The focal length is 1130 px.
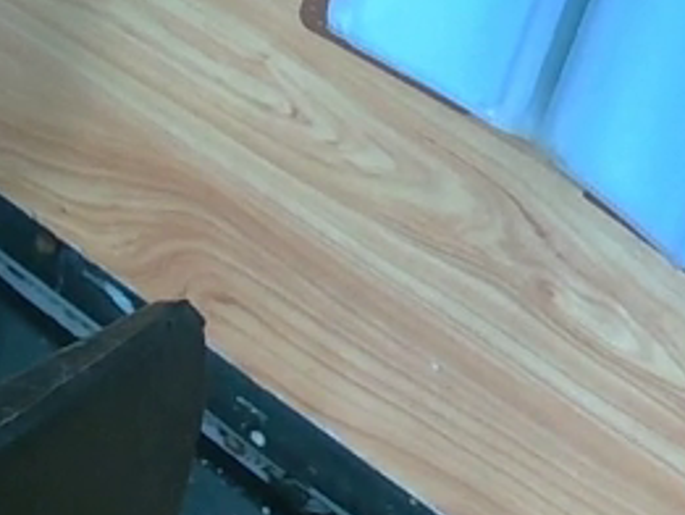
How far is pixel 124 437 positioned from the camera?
12.9 cm

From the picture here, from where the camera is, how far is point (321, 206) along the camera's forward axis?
31.5 cm

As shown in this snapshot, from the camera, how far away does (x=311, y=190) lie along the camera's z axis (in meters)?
0.316

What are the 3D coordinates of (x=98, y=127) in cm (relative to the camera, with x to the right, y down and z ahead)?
(-7.3, -4.1, 36.4)

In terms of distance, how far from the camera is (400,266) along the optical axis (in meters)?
0.302

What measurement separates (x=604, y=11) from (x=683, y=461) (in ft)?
0.351

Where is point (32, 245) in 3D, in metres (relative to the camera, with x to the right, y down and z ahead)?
(-0.101, -0.005, 0.403)

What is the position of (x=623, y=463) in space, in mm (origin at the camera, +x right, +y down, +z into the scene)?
(69, 50, 270)

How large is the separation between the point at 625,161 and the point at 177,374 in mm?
119

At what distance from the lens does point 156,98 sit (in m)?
0.346

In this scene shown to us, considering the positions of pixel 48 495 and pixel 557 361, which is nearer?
pixel 48 495

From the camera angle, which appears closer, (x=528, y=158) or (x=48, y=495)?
(x=48, y=495)

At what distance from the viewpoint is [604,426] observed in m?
0.272

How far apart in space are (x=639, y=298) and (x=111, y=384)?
0.535ft

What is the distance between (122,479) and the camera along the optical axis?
0.129 m

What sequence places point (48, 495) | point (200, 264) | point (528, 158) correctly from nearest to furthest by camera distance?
point (48, 495) → point (528, 158) → point (200, 264)

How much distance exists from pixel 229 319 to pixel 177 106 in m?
0.064

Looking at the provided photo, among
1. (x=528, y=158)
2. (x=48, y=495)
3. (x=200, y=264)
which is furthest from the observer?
(x=200, y=264)

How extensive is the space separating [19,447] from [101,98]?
26.7 cm

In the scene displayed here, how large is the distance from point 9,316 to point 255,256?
0.117 meters

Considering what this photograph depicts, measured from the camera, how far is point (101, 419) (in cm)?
12.3

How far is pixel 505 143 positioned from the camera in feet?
0.899
